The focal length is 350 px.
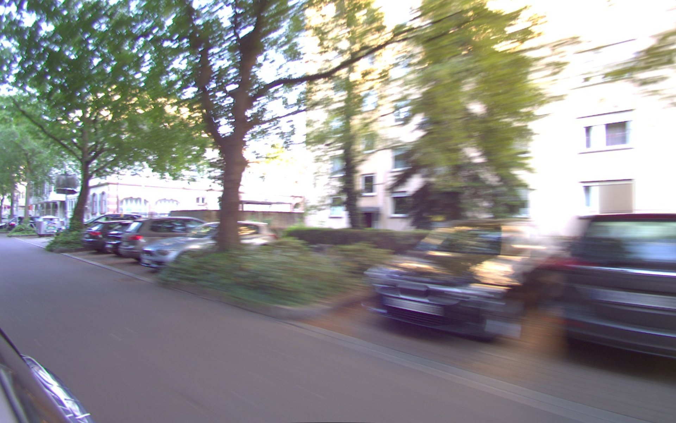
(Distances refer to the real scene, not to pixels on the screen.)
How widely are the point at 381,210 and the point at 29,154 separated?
2618 cm

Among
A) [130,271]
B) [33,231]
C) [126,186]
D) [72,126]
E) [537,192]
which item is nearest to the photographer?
[130,271]

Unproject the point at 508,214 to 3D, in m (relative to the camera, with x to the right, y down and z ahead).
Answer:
(6.52, 0.15, 13.06)

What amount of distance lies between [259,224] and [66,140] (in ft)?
44.9

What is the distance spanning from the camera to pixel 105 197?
32.9 meters

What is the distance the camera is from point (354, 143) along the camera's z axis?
15.4 meters

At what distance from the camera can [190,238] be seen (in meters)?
10.5

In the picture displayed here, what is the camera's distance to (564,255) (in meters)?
3.84

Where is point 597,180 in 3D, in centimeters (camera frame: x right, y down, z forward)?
(1125, -122, 1493)

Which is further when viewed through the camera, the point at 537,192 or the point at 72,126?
the point at 72,126

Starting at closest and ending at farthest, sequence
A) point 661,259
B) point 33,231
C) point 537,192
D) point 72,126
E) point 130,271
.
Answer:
point 661,259 → point 130,271 → point 537,192 → point 72,126 → point 33,231

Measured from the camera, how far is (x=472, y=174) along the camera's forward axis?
1283cm

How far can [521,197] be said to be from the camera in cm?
1343

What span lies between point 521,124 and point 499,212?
6483mm

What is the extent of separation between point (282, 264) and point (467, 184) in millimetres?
7027

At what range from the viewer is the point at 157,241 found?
1049 centimetres

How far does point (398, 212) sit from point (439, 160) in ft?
32.3

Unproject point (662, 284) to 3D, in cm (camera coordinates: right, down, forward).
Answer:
(293, 64, 312)

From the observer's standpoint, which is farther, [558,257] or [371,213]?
[371,213]

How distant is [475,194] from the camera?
44.8 ft

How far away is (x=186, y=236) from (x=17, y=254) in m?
9.85

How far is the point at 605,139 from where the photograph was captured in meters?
15.2
